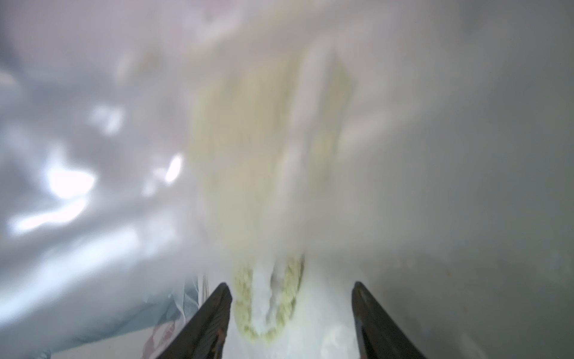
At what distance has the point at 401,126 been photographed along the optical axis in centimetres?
9.5

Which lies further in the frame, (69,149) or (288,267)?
(69,149)

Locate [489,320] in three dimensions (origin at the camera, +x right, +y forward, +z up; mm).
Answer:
(68, 68, -45)

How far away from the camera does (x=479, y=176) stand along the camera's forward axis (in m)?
0.07

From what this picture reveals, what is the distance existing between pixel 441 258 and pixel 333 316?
0.242 ft

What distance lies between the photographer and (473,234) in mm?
72

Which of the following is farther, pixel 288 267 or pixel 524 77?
pixel 288 267

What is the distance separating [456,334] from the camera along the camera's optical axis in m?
0.07

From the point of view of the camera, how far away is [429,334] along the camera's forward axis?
0.08m

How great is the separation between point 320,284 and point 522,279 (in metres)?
0.10

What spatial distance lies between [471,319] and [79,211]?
2.155 ft

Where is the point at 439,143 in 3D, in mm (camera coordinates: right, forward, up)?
(62, 82, 13)

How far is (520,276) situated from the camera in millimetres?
63

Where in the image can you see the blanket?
[267,301]

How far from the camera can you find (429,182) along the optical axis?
8.5 centimetres

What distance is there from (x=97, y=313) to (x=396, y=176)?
605mm

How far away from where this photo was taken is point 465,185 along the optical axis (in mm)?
75
